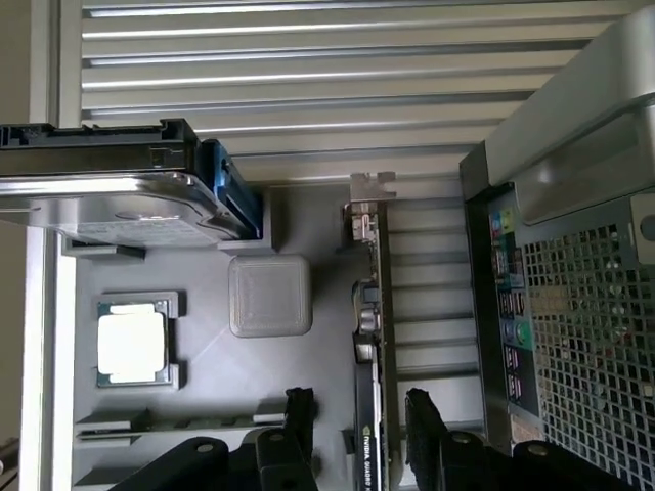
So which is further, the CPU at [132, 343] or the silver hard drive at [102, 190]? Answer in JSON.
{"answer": "CPU"}

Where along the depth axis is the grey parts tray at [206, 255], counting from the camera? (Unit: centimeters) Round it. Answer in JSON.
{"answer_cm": 28}

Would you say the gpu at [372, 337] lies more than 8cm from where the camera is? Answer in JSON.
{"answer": true}

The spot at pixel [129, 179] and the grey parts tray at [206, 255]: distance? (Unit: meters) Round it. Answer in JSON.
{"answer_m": 0.15}

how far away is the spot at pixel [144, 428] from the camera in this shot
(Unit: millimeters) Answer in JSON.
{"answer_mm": 253}

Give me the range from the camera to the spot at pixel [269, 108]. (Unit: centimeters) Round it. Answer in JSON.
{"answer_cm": 30}

